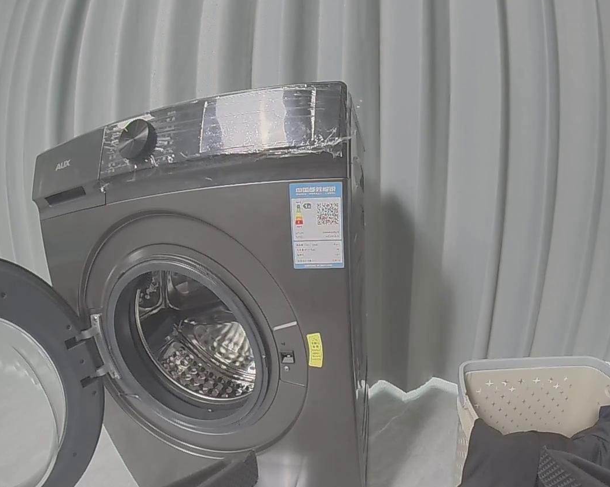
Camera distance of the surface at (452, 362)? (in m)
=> 0.943 metres
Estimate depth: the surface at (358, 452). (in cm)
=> 44.1 centimetres
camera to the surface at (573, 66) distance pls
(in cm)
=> 70.7 centimetres
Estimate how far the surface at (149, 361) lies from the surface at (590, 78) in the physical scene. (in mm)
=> 1489 millimetres
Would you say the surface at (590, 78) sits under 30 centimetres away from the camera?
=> no
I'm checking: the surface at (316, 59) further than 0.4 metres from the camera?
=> yes
